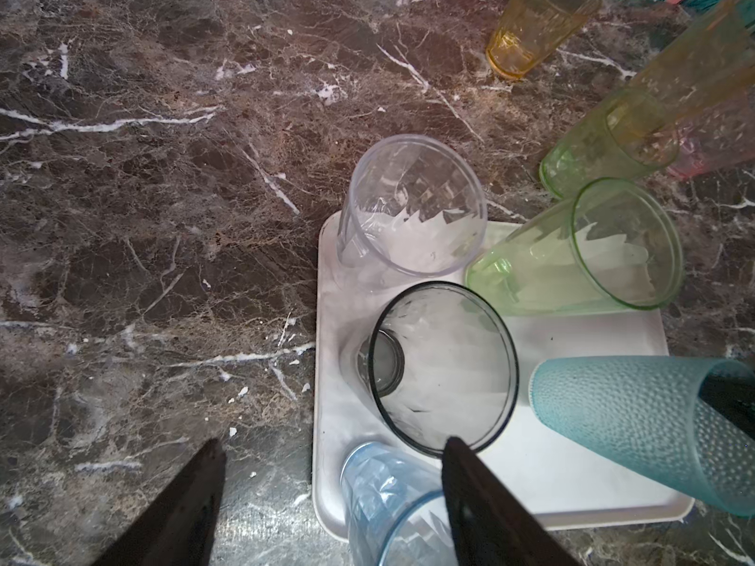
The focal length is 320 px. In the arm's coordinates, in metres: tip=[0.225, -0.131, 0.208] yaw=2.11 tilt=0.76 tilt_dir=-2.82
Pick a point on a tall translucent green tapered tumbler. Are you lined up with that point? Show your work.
Tall translucent green tapered tumbler: at (624, 242)
Going straight down, the gripper lands at: (287, 396)
Error right in the image ≈ 0.224 m
Error up in the image ≈ 0.102 m
Image right, in the arm's axes = (cos(yaw), sin(yaw)) = (cos(2.11), sin(2.11)) = (-0.513, 0.858)
Image up, in the arm's axes = (-sin(yaw), cos(yaw)) = (-0.858, -0.513)
Move = error right * image right + error up * image up = 0.224 * (-0.513, 0.858) + 0.102 * (-0.858, -0.513) = (-0.202, 0.140) m
Goal = tip + move = (0.225, -0.131) + (-0.202, 0.140) = (0.023, 0.009) m
Distance to move = sqrt((-0.202)^2 + 0.140^2) = 0.246 m
Lined up (within 0.02 m)? 0.246 >= 0.02, so no
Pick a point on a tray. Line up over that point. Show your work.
Tray: at (577, 490)
Going straight down, the gripper lands at: (287, 396)
Error right in the image ≈ 0.279 m
Error up in the image ≈ -0.084 m
Image right, in the arm's axes = (cos(yaw), sin(yaw)) = (cos(2.11), sin(2.11)) = (-0.513, 0.858)
Image up, in the arm's axes = (-sin(yaw), cos(yaw)) = (-0.858, -0.513)
Move = error right * image right + error up * image up = 0.279 * (-0.513, 0.858) + (-0.084) * (-0.858, -0.513) = (-0.071, 0.282) m
Goal = tip + move = (0.225, -0.131) + (-0.071, 0.282) = (0.154, 0.151) m
Distance to move = sqrt((-0.071)^2 + 0.282^2) = 0.291 m
Lined up already (within 0.02 m)? 0.291 >= 0.02, so no
